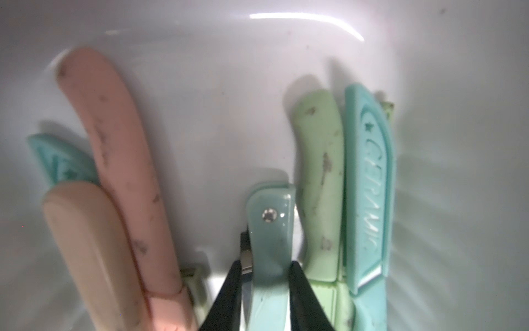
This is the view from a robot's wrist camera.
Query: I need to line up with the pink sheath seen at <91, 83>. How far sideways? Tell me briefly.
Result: Best guess: 5.3 cm left.
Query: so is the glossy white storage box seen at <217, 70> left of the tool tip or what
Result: yes
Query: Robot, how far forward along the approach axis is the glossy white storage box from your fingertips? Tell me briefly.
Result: 1.1 cm ahead.
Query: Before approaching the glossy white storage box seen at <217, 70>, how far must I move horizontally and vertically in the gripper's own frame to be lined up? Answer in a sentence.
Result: The gripper should go 1.7 cm left and 8.6 cm up.
